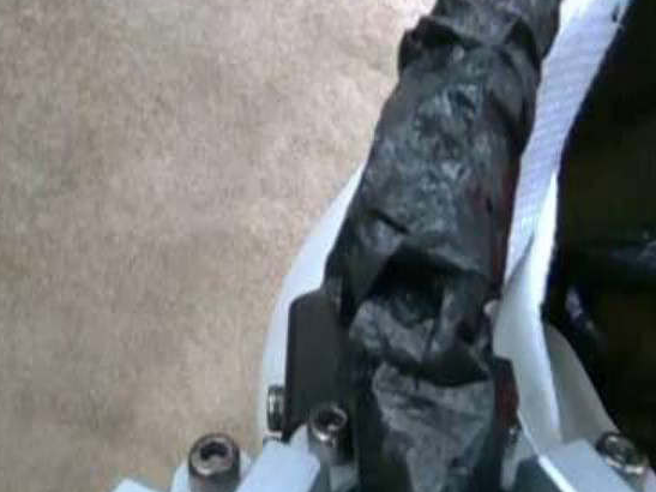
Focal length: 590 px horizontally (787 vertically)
The point at (x=36, y=261): less than 0.2 m from camera? Answer yes or no.
=> No
How much more remote from the camera is the point at (x=252, y=47) than the point at (x=58, y=111)?
=> About 0.123 m
Out of the point at (x=287, y=16) and the point at (x=262, y=179), which is closer in?
=> The point at (x=262, y=179)
How far away does the point at (x=56, y=69) sit from the point where this was shot?
=> About 0.550 m
Depth to the point at (x=360, y=4), please.
=> About 0.753 m
How far off is the point at (x=36, y=261) from the point at (x=252, y=47)?
=> About 0.296 m
What is the direct line distance between the point at (x=58, y=111) and the point at (x=56, y=69)?
=> About 0.036 m
